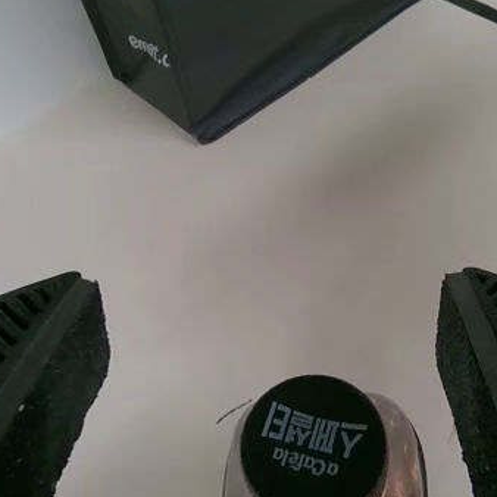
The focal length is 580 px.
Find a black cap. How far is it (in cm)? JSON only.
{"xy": [315, 453], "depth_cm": 14.4}
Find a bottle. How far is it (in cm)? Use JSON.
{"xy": [325, 493], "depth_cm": 13.9}
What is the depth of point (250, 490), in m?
0.143
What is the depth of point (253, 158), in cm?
43.9
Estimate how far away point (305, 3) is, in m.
0.442
